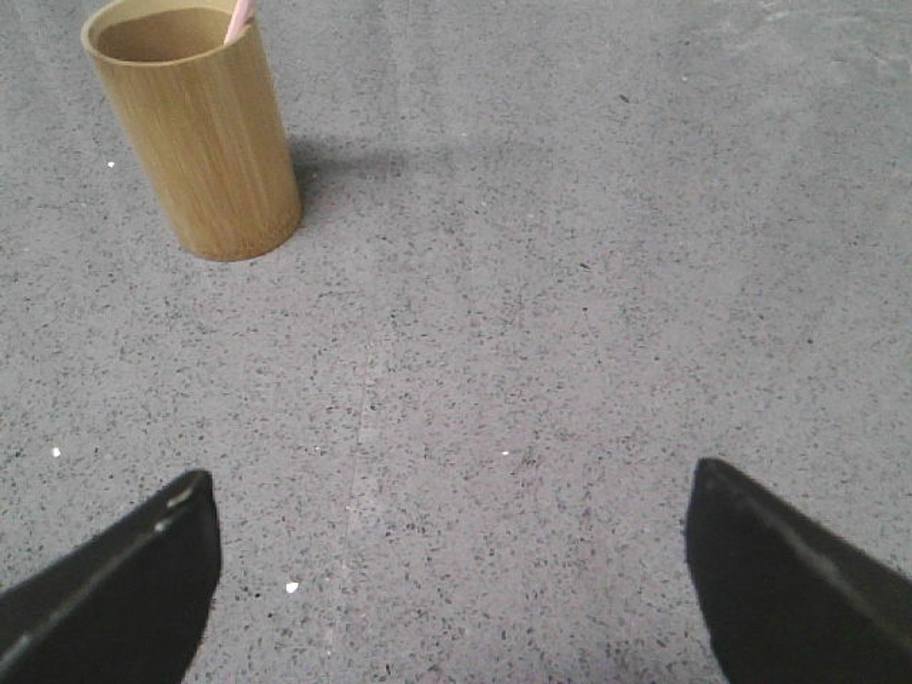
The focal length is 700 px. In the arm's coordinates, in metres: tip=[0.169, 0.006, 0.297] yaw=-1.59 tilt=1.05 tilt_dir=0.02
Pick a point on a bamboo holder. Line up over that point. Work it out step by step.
Bamboo holder: at (191, 99)
Spot straight below the gripper: below the image
Error right in the image ≈ -0.130 m
Error up in the image ≈ 0.246 m
Image right, in the arm's axes = (cos(yaw), sin(yaw)) = (cos(-1.59), sin(-1.59)) = (-0.019, -1.000)
Image up, in the arm's axes = (-sin(yaw), cos(yaw)) = (1.000, -0.019)
Move = error right * image right + error up * image up = -0.130 * (-0.019, -1.000) + 0.246 * (1.000, -0.019) = (0.248, 0.125) m
Goal = tip + move = (0.169, 0.006) + (0.248, 0.125) = (0.417, 0.131) m
Length of the move = sqrt(0.248^2 + 0.125^2) = 0.278 m
Lined up to begin with (within 0.02 m)? 0.278 >= 0.02, so no
